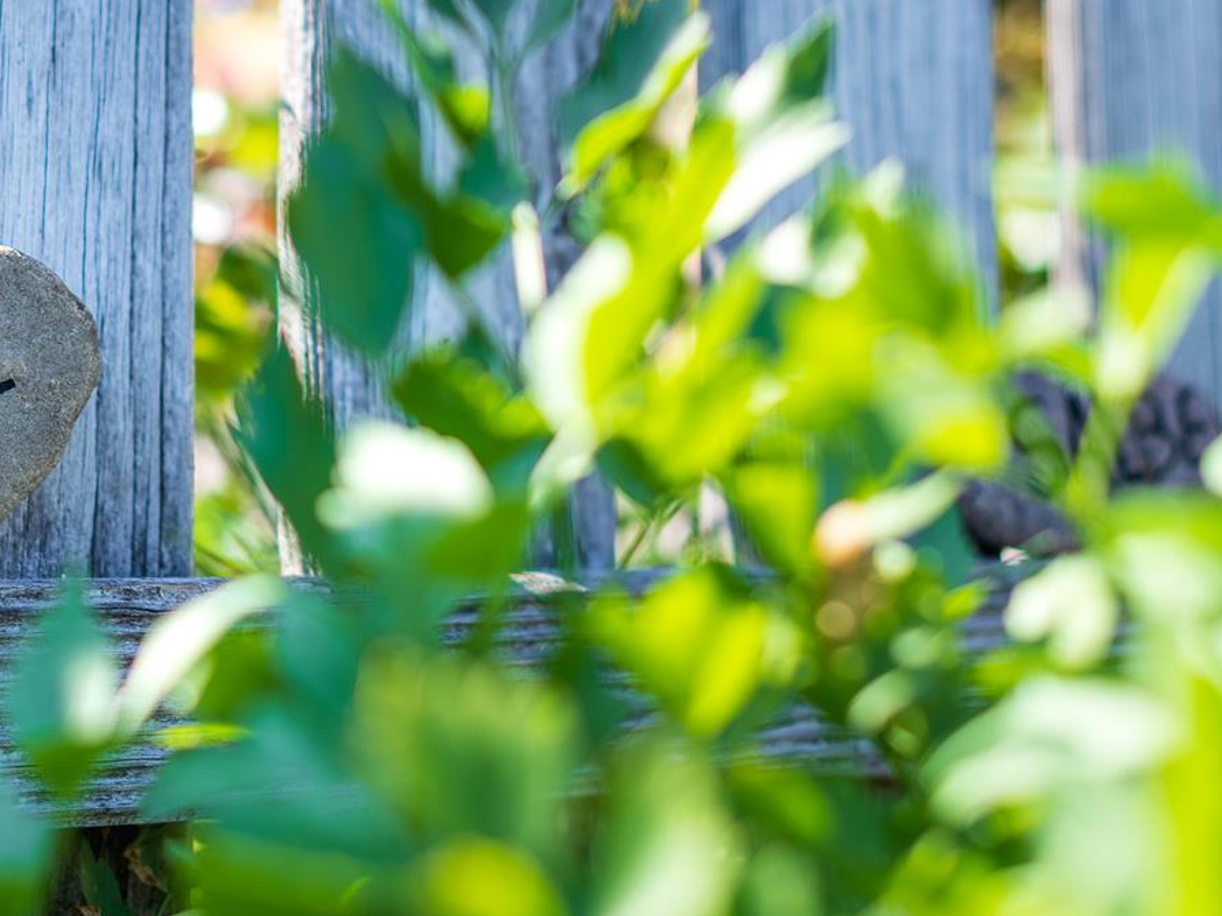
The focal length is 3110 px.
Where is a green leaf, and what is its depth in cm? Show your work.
Location: (352, 246)
Edge pixels: (324, 135), (381, 355)
Size in the image = √((381 − 324)² + (355 − 135)²) = 227 px
Real size ≈ 4.2 cm
Depth = focal length × real size / size in the image = 3110 × 4.2 / 227 = 57.5 cm
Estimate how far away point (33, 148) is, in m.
0.88
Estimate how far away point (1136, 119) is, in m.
1.06
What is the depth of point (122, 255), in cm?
89.2
